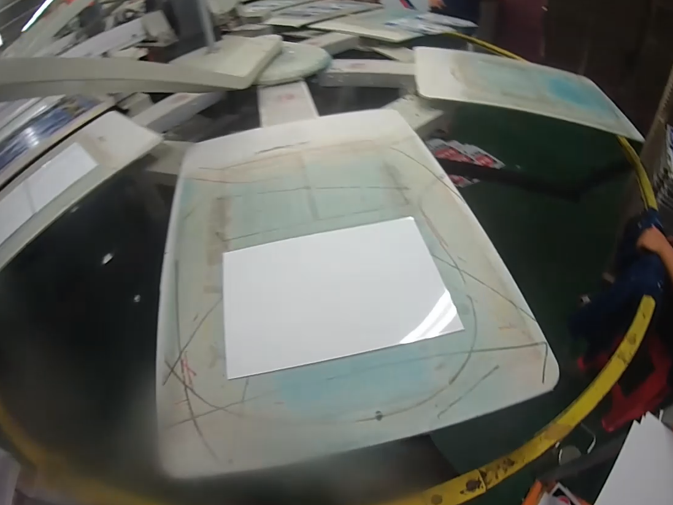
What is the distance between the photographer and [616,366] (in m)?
0.597

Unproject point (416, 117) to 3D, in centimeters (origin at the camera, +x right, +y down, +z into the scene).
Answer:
(24.2, -42.2, 110.0)

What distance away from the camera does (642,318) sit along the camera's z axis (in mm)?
682

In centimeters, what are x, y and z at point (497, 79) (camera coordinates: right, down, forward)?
(59.1, -67.1, 122.5)

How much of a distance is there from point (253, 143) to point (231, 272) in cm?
46.2

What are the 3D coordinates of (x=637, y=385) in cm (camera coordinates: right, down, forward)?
(108.0, 43.2, 96.0)

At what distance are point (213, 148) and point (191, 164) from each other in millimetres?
79

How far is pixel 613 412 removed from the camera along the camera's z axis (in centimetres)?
106.1

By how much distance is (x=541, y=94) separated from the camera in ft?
3.758

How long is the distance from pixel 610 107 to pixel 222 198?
56.92 inches

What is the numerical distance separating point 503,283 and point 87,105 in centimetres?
210.7

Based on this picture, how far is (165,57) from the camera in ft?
5.641

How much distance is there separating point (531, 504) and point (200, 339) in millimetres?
1092

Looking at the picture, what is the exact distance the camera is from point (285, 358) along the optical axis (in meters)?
0.506

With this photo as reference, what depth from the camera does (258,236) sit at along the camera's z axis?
0.686 metres

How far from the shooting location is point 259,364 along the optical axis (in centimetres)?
50.3

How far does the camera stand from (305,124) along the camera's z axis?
989mm
